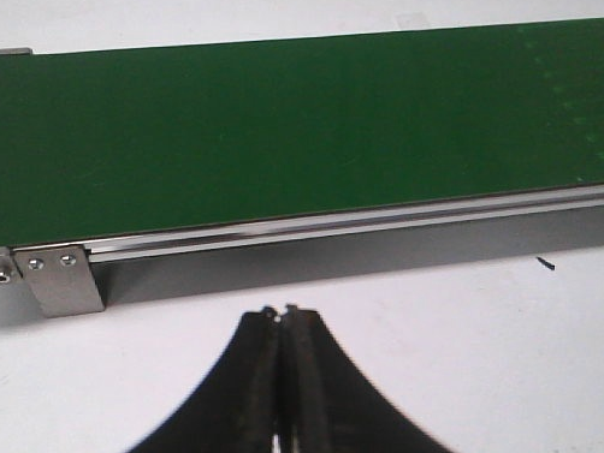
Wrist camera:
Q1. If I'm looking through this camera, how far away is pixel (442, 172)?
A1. Approximately 34.7 centimetres.

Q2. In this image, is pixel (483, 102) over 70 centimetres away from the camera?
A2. No.

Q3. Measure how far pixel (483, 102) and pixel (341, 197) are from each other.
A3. Roughly 12.7 centimetres in a straight line.

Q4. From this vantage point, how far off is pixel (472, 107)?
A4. Depth: 38.3 centimetres.

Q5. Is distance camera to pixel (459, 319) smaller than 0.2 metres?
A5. No.

